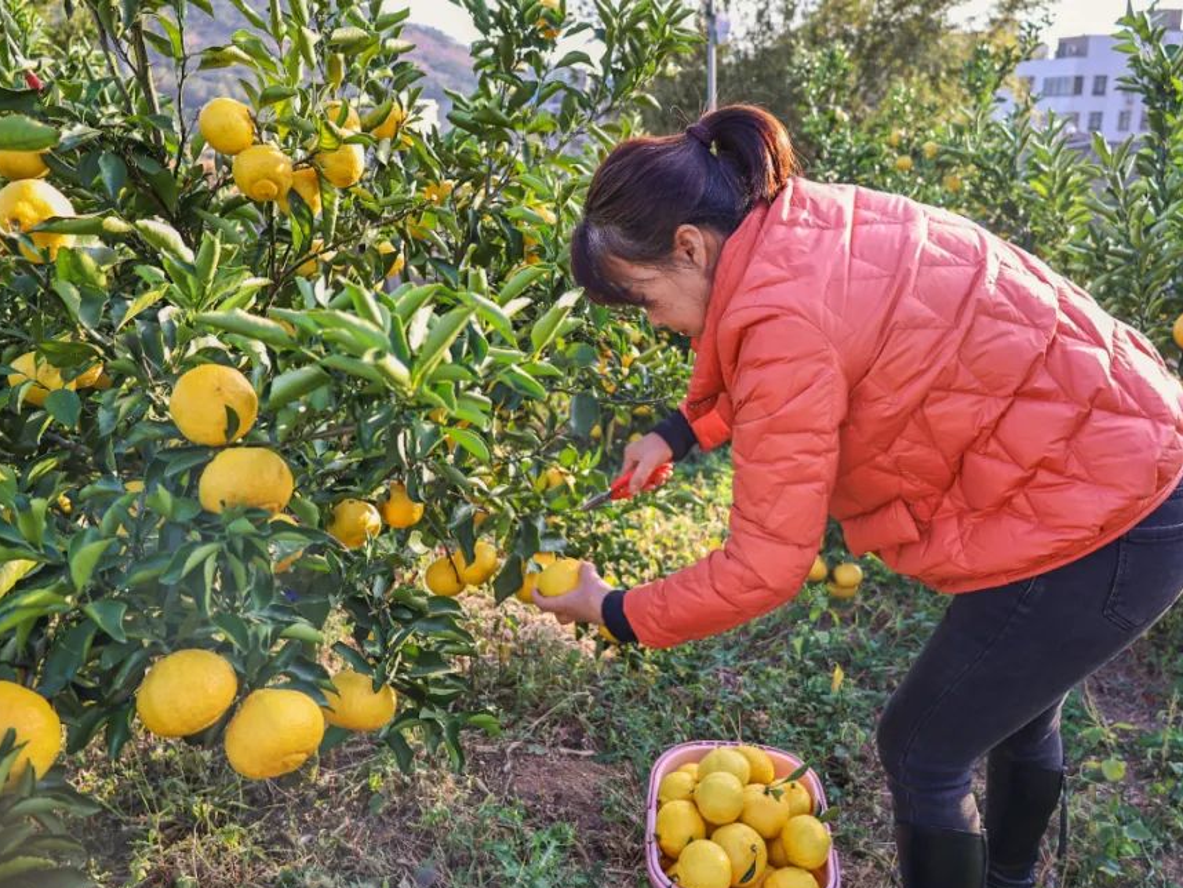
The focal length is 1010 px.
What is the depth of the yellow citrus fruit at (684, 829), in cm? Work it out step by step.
Edges: (675, 799), (675, 858)
Real size ≈ 11.2 cm
Size in the image = 858 - 799 = 59 px
Depth = focal length × real size / size in the image = 1010 × 11.2 / 59 = 191.7 cm
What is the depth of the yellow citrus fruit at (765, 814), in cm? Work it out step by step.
Edges: (764, 784), (765, 838)
Real size ≈ 10.4 cm
Size in the image = √((765 - 764)² + (838 - 784)²) = 54 px
Depth = focal length × real size / size in the image = 1010 × 10.4 / 54 = 194.5 cm
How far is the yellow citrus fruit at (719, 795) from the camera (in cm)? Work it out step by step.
Edges: (718, 771), (718, 826)
Real size ≈ 10.6 cm
Size in the image = 826 - 771 = 55 px
Depth = focal length × real size / size in the image = 1010 × 10.6 / 55 = 194.7 cm
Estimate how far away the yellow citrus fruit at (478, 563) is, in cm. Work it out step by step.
Edges: (457, 571), (497, 551)
Real size ≈ 8.4 cm
Size in the image = √((497 - 457)² + (571 - 551)²) = 45 px
Depth = focal length × real size / size in the image = 1010 × 8.4 / 45 = 188.5 cm
